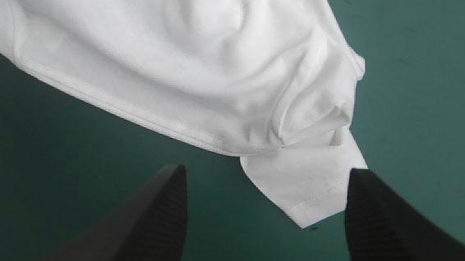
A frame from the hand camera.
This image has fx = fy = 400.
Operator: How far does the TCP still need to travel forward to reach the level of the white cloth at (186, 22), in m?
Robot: Looks like 0.149 m.
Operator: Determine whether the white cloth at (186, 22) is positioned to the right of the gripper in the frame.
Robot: no
